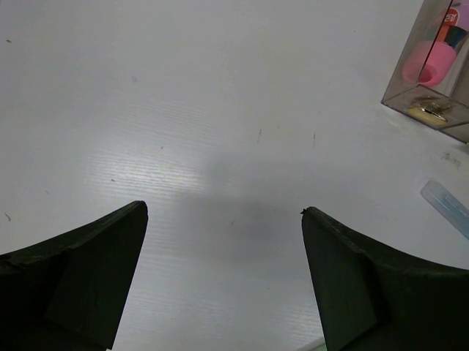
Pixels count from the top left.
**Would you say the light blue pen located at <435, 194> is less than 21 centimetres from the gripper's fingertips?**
No.

